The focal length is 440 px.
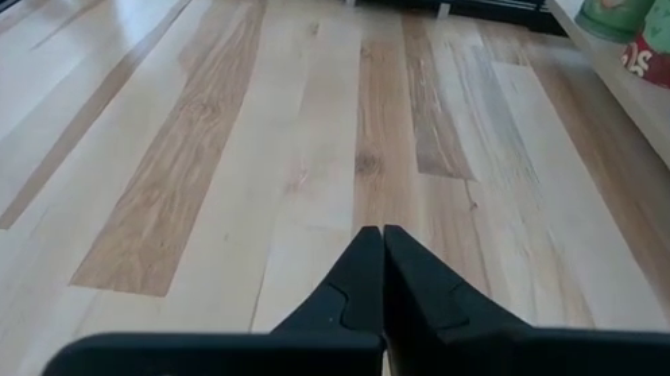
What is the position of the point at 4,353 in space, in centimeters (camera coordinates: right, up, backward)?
(-13.9, -7.0, -18.4)

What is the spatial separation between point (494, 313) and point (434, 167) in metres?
0.250

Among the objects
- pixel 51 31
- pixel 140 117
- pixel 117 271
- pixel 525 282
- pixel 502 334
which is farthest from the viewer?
pixel 51 31

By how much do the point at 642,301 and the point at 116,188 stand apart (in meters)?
0.308

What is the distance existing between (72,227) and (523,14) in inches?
19.80

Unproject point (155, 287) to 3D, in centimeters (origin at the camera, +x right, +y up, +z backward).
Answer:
(-8.8, -4.9, -21.5)

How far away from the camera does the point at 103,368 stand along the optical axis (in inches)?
1.43

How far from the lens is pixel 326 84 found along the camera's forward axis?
1.206 feet

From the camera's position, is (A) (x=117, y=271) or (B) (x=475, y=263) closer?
(A) (x=117, y=271)

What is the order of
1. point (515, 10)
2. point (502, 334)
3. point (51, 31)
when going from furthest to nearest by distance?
1. point (515, 10)
2. point (51, 31)
3. point (502, 334)

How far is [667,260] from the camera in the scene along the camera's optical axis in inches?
10.70

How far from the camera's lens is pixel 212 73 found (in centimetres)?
35.7

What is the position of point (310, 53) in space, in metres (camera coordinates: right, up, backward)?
(-0.022, 0.125, -0.403)

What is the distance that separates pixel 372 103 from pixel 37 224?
24.3 cm

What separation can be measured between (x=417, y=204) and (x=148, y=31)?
295 mm

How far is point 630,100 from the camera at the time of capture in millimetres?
326

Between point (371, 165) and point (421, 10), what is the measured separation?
292 mm

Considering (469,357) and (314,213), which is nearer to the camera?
(469,357)

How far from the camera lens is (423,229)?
0.265m

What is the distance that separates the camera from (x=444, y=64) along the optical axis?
0.420m

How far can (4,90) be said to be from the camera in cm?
30.8

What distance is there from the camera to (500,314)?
0.211 ft

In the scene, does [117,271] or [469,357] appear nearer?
[469,357]
